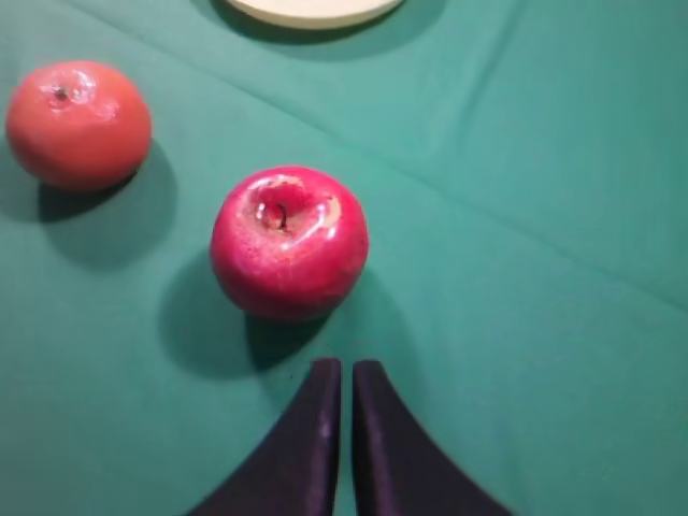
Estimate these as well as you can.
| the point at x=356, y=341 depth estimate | 288 mm. |
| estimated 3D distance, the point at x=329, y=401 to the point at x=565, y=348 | 230 mm. |
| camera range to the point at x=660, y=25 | 387 mm. |
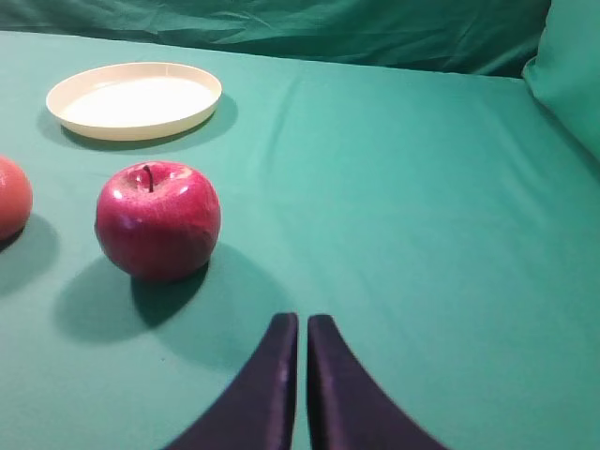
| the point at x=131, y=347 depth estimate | 276 mm. |
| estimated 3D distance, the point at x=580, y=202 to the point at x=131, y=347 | 376 mm. |
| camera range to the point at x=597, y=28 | 466 mm. |
